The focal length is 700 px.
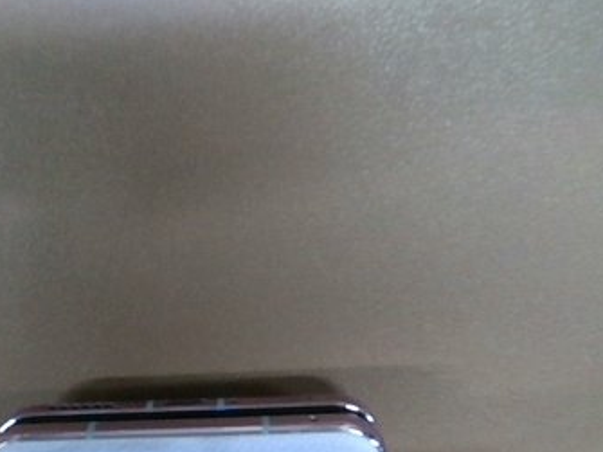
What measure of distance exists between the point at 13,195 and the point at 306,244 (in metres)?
0.056

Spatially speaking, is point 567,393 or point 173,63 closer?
point 173,63

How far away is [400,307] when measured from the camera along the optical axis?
14.0 cm

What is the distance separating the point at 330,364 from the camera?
141mm

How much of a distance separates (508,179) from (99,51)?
0.079 meters

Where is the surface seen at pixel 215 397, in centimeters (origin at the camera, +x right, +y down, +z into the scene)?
(-1.8, 3.5, 14.0)

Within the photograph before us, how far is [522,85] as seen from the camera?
0.133m

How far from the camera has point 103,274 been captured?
0.434 ft

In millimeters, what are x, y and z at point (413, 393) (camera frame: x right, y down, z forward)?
(23, 35, 144)

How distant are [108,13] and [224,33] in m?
0.020

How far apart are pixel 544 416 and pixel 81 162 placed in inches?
4.24

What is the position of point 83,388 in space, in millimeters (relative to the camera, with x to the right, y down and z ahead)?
(-44, 33, 137)

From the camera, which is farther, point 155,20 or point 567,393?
point 567,393

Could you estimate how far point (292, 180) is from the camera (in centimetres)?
13.3

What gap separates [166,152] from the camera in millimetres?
129

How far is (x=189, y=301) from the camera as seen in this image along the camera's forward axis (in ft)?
0.444

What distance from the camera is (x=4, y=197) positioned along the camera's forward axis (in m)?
0.127

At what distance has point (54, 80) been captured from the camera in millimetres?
124

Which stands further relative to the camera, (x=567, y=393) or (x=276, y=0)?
(x=567, y=393)

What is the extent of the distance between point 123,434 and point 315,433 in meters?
0.034

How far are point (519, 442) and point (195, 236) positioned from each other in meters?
0.082
